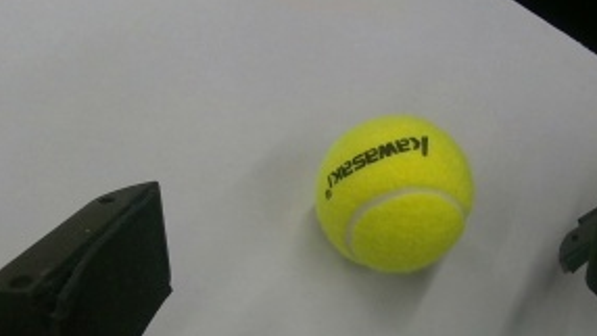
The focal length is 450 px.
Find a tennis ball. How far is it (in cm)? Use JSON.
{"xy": [395, 188], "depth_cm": 16.5}
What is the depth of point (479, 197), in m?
0.25
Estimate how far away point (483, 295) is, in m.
0.22
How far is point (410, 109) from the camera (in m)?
0.27
